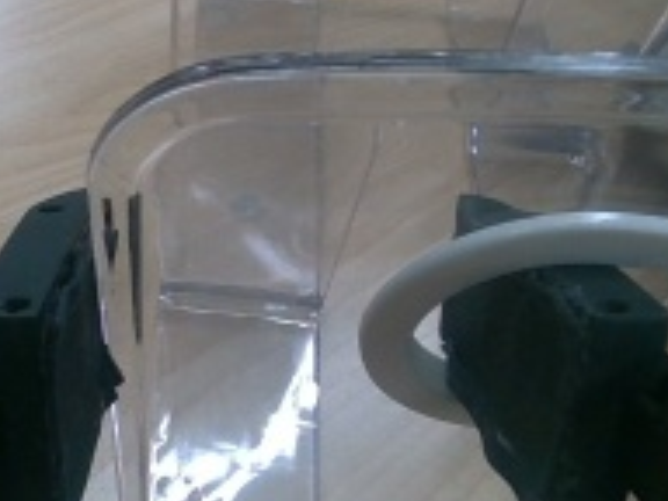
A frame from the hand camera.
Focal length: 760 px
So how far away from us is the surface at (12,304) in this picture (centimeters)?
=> Around 7.6 centimeters
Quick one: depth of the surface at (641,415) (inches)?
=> Around 3.2 inches
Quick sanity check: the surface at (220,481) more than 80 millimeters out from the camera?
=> Yes
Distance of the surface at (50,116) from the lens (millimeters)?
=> Around 257 millimeters
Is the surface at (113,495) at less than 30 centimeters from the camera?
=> Yes
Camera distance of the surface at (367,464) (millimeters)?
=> Around 199 millimeters
